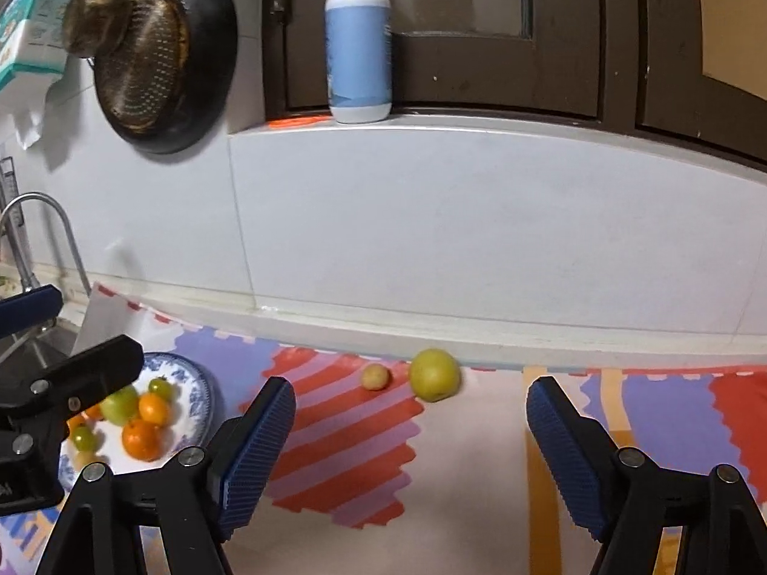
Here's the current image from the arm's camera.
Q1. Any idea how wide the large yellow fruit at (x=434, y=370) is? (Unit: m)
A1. 0.047

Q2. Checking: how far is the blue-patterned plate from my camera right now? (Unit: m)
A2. 0.315

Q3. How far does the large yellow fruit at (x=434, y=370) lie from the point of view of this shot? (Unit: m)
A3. 0.334

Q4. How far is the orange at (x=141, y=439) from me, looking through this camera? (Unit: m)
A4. 0.246

